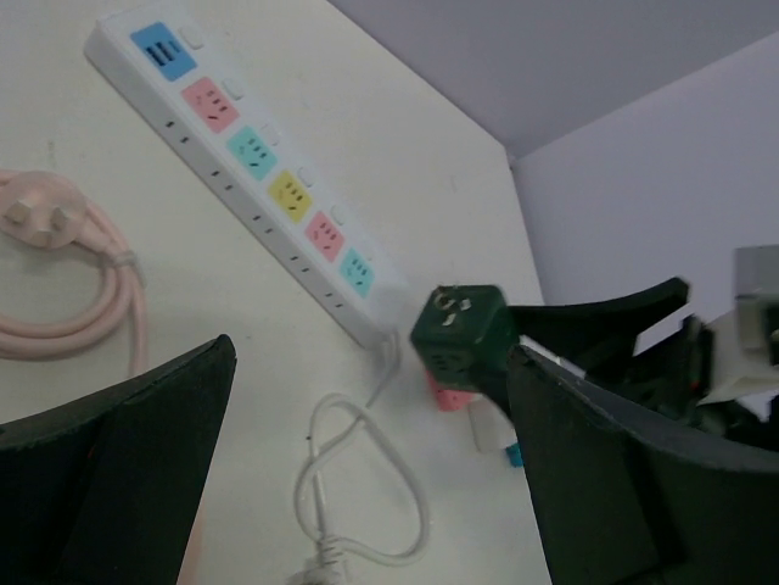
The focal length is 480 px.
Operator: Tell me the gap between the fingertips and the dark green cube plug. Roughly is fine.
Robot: about 7 in
